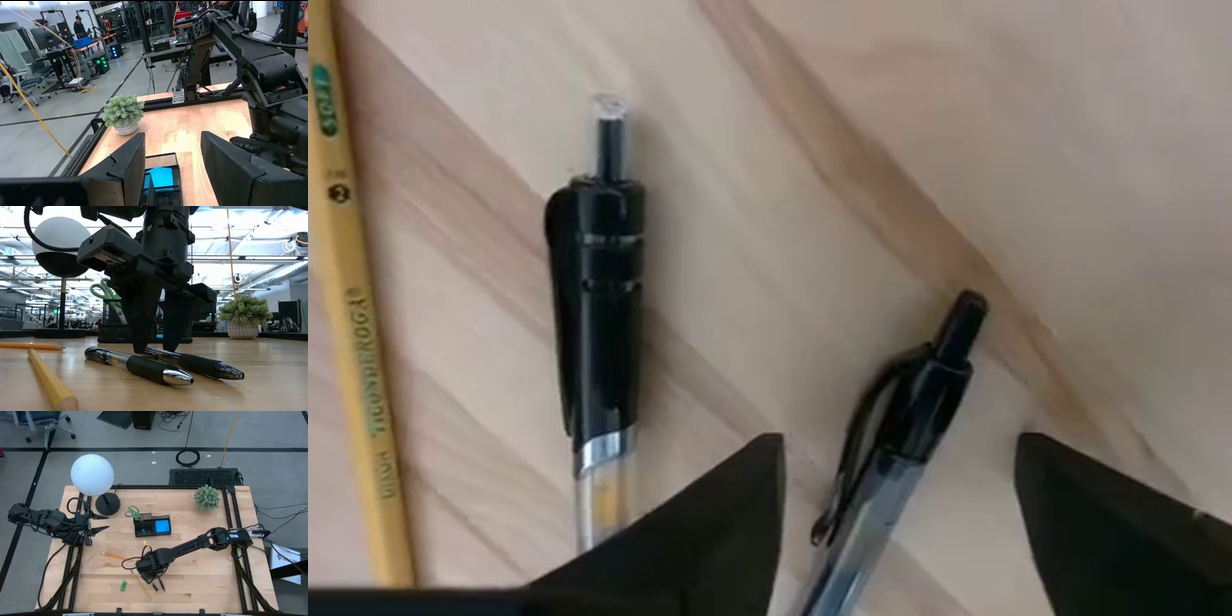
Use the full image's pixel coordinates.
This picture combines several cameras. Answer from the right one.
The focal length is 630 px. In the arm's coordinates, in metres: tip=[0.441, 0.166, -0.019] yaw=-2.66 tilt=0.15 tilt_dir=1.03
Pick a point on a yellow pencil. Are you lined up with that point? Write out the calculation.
Yellow pencil: at (347, 290)
Going straight down, the gripper lands at: (901, 455)
Offset right in the image ≈ -0.073 m
Offset up in the image ≈ 0.036 m
Image right, in the arm's axes = (cos(yaw), sin(yaw)) = (cos(-2.66), sin(-2.66)) = (-0.886, -0.463)
Image up, in the arm's axes = (-sin(yaw), cos(yaw)) = (0.463, -0.886)
Move = offset right * image right + offset up * image up = -0.073 * (-0.886, -0.463) + 0.036 * (0.463, -0.886) = (0.081, 0.002) m
New position = tip + move = (0.441, 0.166) + (0.081, 0.002) = (0.522, 0.168) m
Distance to move = sqrt(0.081^2 + 0.002^2) = 0.081 m
Lined up (within 0.02 m)? 0.081 >= 0.02, so no
